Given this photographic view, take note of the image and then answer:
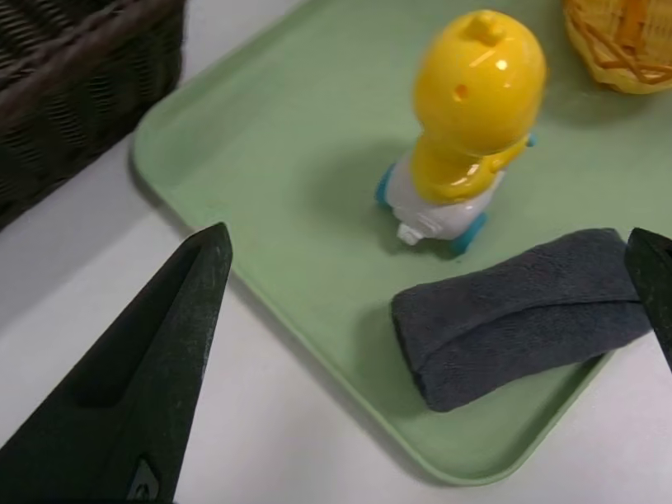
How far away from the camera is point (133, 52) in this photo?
0.827 ft

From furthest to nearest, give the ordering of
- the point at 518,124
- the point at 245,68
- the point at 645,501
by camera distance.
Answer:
the point at 245,68
the point at 645,501
the point at 518,124

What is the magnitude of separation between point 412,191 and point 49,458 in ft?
0.68

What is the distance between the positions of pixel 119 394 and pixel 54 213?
26.1cm

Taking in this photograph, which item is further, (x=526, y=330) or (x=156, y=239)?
(x=156, y=239)

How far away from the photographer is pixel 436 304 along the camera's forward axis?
8.69 inches

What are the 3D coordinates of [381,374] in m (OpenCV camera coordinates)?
(0.023, 0.060, 0.258)

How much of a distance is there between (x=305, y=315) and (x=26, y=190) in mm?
157

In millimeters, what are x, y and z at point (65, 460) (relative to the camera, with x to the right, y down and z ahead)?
(-33, 26, 68)

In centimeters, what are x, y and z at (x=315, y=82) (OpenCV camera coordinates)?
(-1.2, -10.1, 32.4)

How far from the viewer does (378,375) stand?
25.8 cm

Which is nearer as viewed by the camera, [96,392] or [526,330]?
[96,392]

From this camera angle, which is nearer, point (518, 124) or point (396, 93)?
point (518, 124)

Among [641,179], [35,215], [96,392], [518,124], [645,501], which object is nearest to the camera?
[96,392]

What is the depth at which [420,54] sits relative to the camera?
0.33m

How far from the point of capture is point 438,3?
1.115 feet

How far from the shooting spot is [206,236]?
116 mm

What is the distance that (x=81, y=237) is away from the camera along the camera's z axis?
11.81 inches

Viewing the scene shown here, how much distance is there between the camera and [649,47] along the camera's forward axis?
30.1 centimetres

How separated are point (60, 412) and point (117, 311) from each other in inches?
8.74

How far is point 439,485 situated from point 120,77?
0.24 m

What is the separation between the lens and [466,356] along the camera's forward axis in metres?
0.21

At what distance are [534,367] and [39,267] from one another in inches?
10.05
